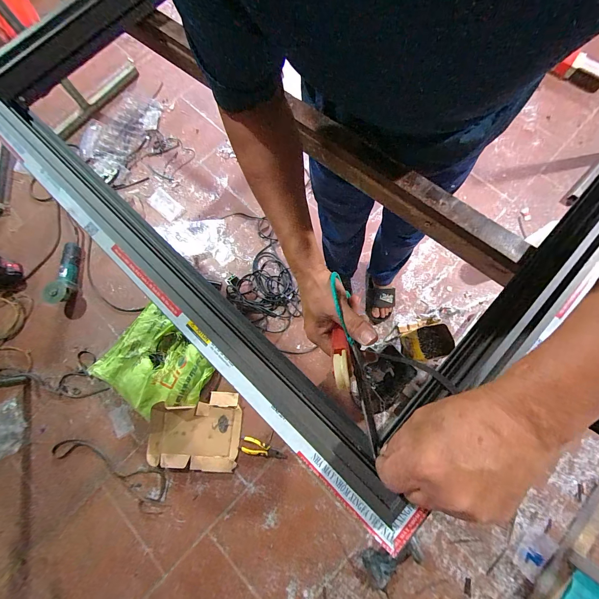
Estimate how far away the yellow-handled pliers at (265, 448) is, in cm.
109.8
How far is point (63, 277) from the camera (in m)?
1.24
